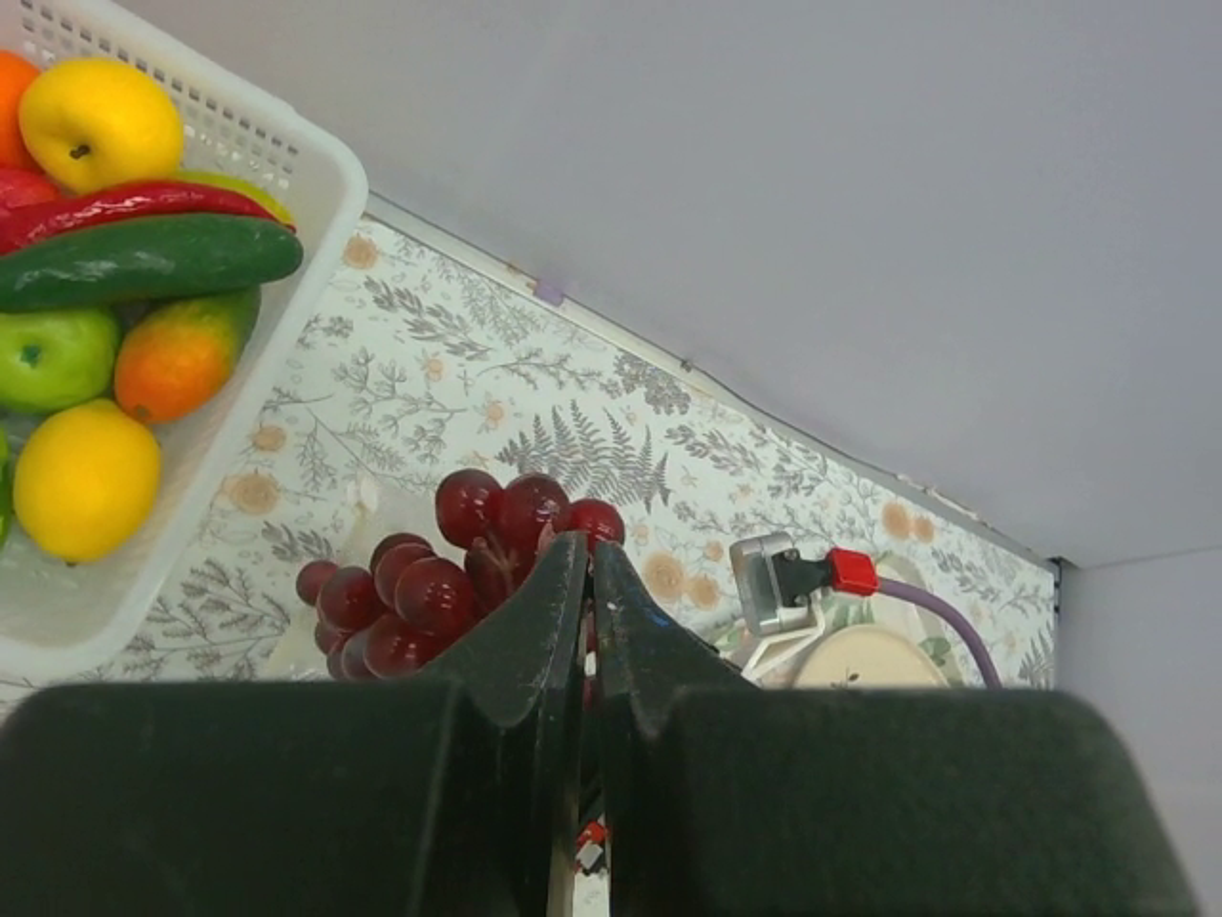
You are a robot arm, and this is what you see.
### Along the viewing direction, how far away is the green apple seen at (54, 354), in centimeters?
The depth is 39.5 cm.

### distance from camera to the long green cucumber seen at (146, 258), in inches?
Close to 15.7 in.

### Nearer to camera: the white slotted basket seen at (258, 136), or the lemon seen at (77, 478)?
The lemon, by the look of it.

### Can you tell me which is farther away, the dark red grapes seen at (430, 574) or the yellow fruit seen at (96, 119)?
I'd go with the yellow fruit.

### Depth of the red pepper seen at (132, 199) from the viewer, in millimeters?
The red pepper seen at (132, 199) sits about 414 mm away.

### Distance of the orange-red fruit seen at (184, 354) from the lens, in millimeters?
I'd estimate 421 mm.

